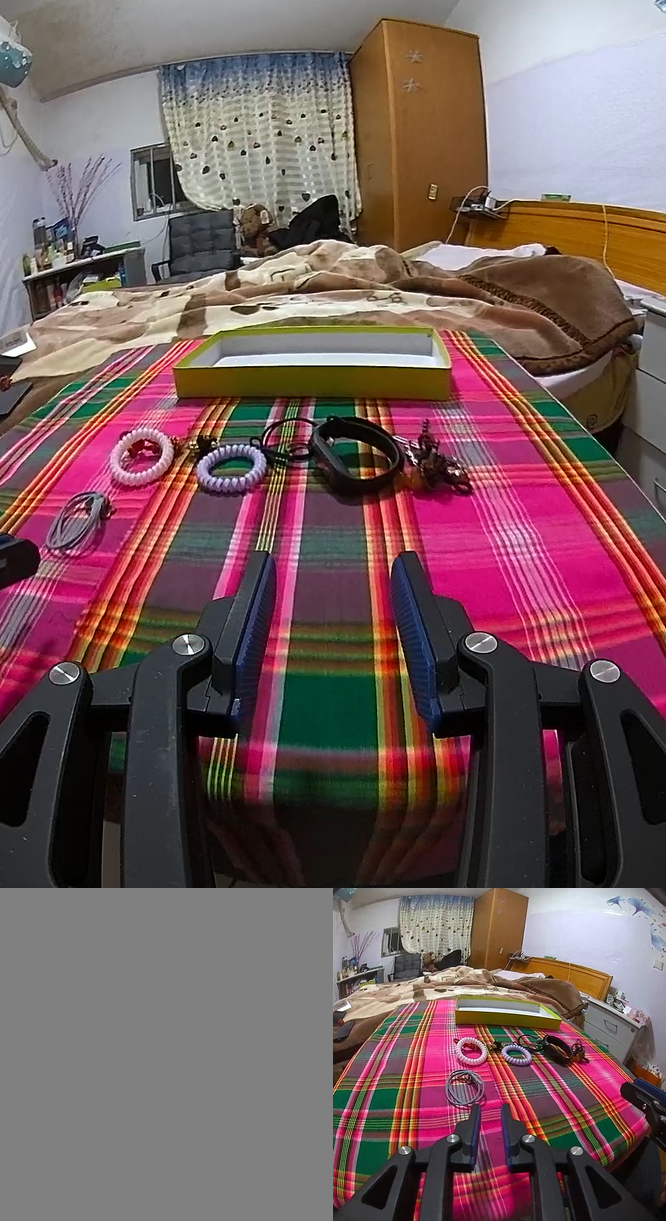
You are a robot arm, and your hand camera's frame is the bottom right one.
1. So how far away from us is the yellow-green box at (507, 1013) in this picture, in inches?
approximately 14.4 inches
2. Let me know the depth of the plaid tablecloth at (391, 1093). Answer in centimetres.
approximately 15.8 centimetres
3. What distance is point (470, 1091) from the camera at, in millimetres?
approximately 189 millimetres
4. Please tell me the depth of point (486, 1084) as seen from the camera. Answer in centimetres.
approximately 20.4 centimetres
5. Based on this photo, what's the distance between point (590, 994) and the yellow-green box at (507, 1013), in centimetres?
approximately 124.6 centimetres
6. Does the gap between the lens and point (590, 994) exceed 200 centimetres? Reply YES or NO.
NO
